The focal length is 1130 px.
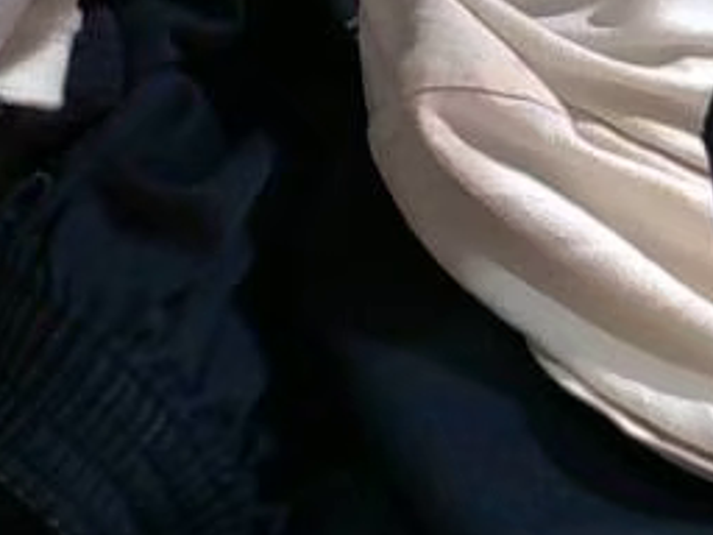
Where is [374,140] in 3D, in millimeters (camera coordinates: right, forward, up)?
(3, 210, 23)

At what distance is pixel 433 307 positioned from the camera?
0.709ft

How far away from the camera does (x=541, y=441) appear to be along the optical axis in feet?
0.661

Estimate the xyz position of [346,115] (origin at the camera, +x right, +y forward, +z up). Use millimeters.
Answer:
(-2, 234, 31)

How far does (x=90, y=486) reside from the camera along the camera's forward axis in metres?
0.207

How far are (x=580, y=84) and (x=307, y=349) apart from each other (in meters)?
0.072

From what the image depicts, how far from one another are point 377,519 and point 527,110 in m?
0.078

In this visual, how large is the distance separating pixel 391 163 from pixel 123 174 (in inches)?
2.03

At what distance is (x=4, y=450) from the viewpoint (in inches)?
8.00

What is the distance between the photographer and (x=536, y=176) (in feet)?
0.643

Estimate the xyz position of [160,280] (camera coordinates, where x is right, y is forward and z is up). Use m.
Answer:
(-0.038, 0.216, -0.003)

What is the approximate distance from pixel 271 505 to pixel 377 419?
0.107ft

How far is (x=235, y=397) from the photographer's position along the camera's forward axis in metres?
0.226

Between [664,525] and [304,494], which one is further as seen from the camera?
[304,494]

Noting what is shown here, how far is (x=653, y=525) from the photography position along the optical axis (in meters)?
0.190

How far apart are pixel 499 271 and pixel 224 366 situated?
59mm

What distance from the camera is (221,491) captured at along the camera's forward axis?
22.2cm

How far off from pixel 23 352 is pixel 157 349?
0.025 m

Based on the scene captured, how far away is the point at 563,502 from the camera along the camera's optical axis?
195mm
